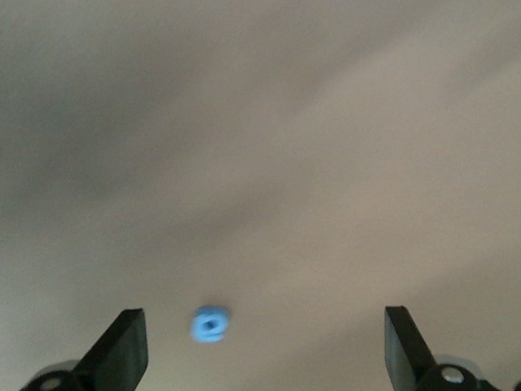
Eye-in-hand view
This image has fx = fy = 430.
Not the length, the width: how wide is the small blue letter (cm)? 2.7 cm.
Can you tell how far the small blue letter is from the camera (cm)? 33.9 cm.
